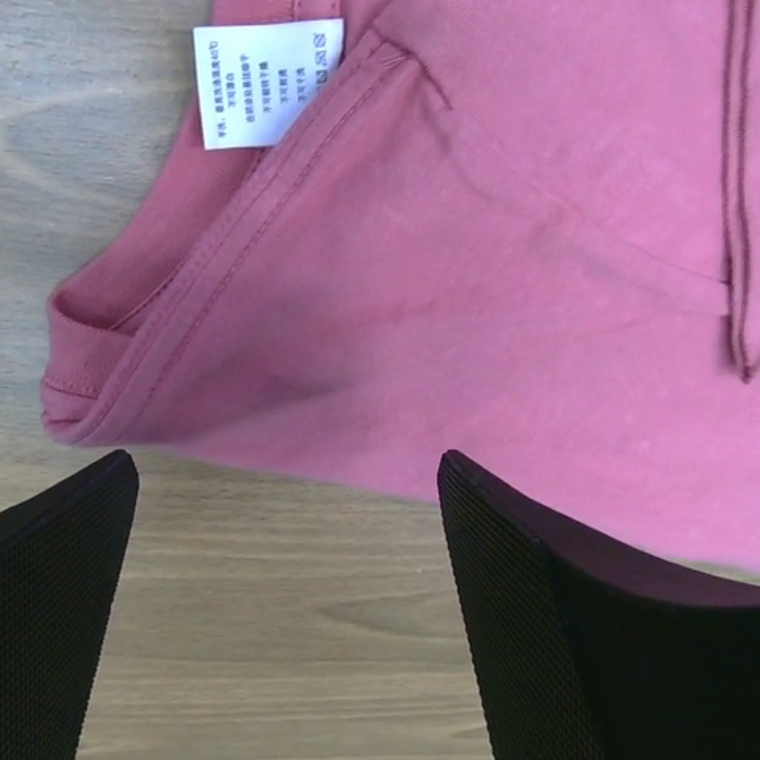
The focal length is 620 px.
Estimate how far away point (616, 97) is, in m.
0.159
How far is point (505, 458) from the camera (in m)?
0.200
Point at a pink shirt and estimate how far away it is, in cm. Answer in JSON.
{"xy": [521, 252], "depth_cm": 17.3}
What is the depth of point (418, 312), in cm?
17.7
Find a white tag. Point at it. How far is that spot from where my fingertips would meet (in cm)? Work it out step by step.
Where the fingertips would meet: at (283, 465), depth ≈ 14.9 cm
White tag: at (262, 72), depth ≈ 13.8 cm
Ahead = object depth − fingertip depth = 13.8 − 14.9 = -1.1 cm
Right of the fingertips ≈ -0.4 cm
Down from the fingertips ≈ -9.0 cm
Distance = √(ahead² + right² + down²) = √((-1.1)² + (-0.4)² + (-9.0)²) = 9.1 cm
